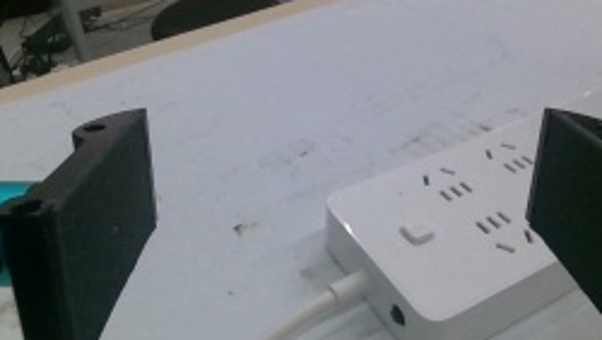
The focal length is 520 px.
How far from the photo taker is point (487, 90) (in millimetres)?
391

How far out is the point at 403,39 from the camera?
47.2cm

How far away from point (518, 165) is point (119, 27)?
224.6 centimetres

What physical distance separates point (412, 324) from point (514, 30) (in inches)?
14.00

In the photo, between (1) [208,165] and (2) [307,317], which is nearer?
(2) [307,317]

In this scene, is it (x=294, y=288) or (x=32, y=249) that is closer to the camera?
(x=32, y=249)

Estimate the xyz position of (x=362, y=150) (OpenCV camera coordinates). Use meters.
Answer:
(0.040, -0.013, 0.341)

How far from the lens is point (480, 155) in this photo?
0.281 meters

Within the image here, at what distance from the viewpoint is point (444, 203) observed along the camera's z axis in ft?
0.831

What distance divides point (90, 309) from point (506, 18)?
0.508 meters

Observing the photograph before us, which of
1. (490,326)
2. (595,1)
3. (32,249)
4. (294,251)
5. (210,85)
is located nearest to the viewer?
(32,249)

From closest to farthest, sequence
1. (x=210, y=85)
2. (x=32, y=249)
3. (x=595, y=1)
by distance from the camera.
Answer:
(x=32, y=249) < (x=210, y=85) < (x=595, y=1)

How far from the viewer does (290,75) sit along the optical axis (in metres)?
0.430

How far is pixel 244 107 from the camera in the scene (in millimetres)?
395

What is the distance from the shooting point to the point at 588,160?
0.090 m

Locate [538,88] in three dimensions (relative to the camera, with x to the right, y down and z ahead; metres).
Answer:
(0.178, -0.062, 0.389)

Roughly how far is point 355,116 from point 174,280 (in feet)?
0.574

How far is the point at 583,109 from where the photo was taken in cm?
31.0

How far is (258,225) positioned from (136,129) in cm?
20.0

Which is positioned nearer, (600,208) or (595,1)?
(600,208)

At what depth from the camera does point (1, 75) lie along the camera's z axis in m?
1.514

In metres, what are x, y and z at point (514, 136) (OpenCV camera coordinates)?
(0.120, -0.019, 0.293)

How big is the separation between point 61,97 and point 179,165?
156 mm
